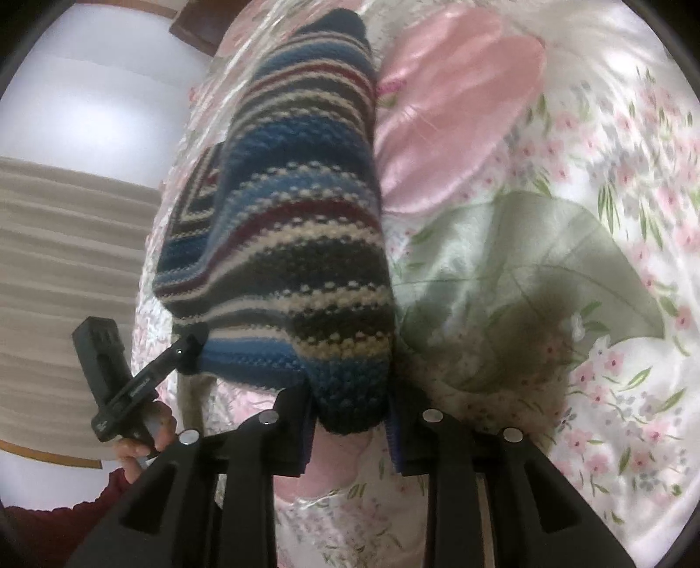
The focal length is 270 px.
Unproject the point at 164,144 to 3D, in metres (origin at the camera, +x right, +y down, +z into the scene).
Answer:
(-1.220, -1.002, 1.230)

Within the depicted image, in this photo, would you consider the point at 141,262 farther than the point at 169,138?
No

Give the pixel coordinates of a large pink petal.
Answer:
(455, 105)

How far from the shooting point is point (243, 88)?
0.454m

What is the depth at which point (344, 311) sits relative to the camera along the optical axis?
8.6 centimetres

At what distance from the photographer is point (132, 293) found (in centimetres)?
102.6

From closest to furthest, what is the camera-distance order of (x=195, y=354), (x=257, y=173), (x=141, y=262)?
(x=257, y=173) → (x=195, y=354) → (x=141, y=262)

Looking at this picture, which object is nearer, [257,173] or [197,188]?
[257,173]

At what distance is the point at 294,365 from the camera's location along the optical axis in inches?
4.22

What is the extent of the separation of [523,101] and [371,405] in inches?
4.72

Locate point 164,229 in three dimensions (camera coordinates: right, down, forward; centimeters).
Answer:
(-53.5, -19.8, 62.2)

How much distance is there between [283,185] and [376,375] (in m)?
0.073

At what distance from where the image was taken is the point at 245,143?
93 millimetres

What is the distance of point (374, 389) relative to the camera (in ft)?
0.296

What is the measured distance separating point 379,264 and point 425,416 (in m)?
0.054

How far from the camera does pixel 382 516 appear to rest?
0.286 ft

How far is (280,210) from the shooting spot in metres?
0.086

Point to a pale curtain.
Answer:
(66, 244)

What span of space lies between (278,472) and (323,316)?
0.165 ft
